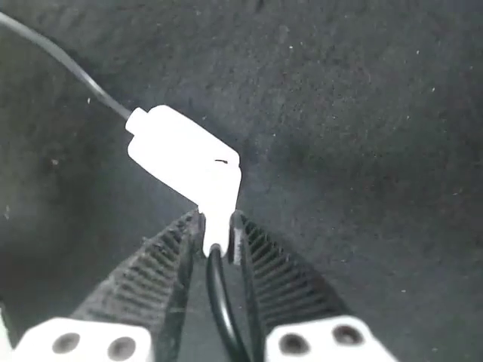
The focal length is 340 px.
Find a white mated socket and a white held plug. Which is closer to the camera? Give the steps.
White mated socket: pixel (181, 151), depth ≈ 16.0 cm
White held plug: pixel (219, 211), depth ≈ 13.5 cm
Depths: 13.5 < 16.0
Closer to the camera: white held plug
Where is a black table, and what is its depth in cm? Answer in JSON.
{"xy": [362, 114], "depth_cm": 17.0}
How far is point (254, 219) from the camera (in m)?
0.188
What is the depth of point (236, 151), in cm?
17.8
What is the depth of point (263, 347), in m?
0.076
